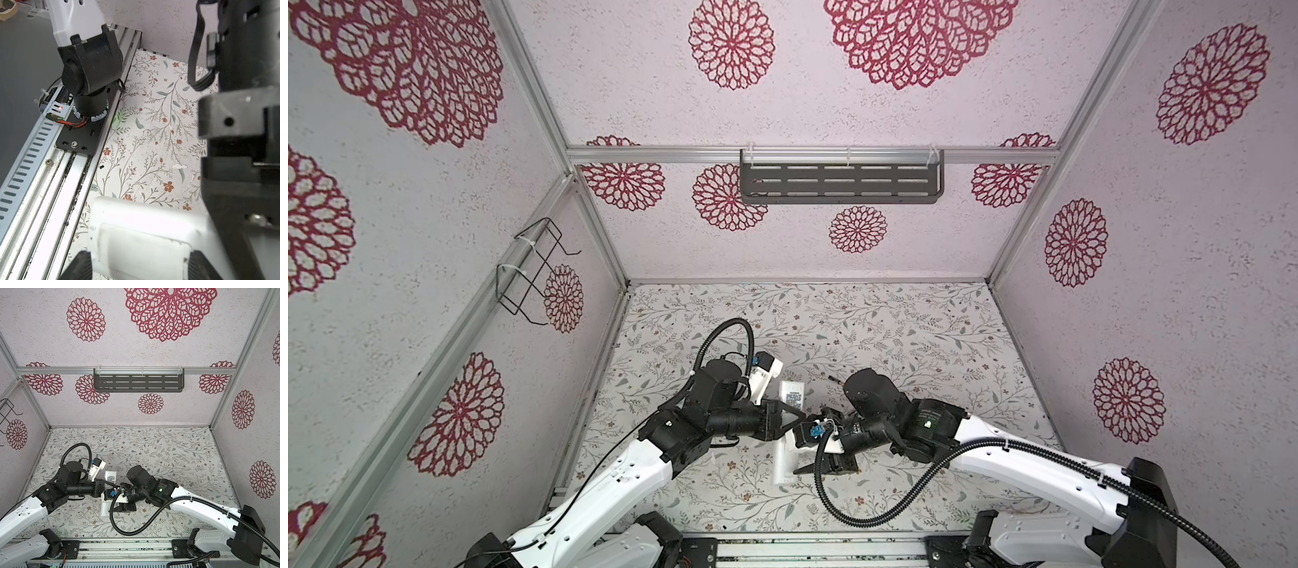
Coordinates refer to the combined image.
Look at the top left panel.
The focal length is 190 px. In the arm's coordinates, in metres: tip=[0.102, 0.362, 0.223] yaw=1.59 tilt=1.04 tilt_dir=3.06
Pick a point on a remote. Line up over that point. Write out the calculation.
Remote: at (135, 214)
Going straight down, the gripper lands at: (133, 264)
Offset right in the image: about 0.000 m
Offset up in the image: about 0.025 m
Image right, in the arm's axes = (cos(yaw), sin(yaw)) = (cos(1.59), sin(1.59)) = (-0.019, 1.000)
Image up, in the arm's axes = (-sin(yaw), cos(yaw)) = (-1.000, -0.019)
Move = offset right * image right + offset up * image up = 0.000 * (-0.019, 1.000) + 0.025 * (-1.000, -0.019) = (-0.025, 0.000) m
Target = tip + move = (0.102, 0.362) + (-0.025, 0.000) = (0.077, 0.362) m
Length of the move = sqrt((-0.025)^2 + 0.000^2) = 0.025 m
Lined up already (within 0.02 m)? 0.025 >= 0.02, so no
